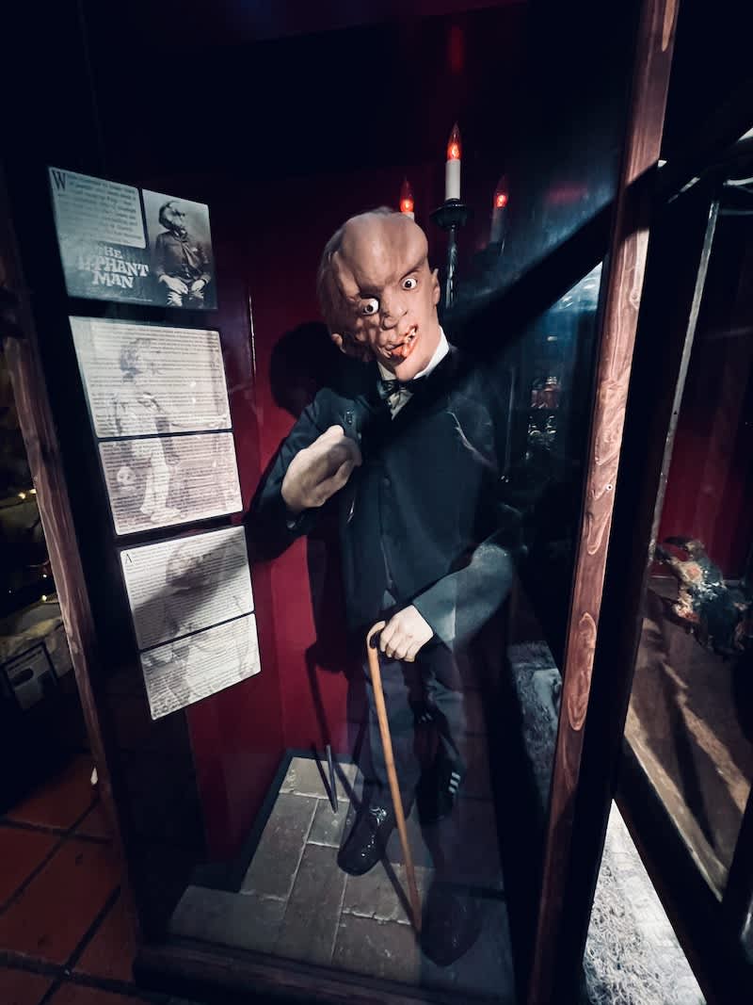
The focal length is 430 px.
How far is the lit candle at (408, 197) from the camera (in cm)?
126.9
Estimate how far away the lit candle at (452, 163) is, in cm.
117.0
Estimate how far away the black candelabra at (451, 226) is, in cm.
122.2
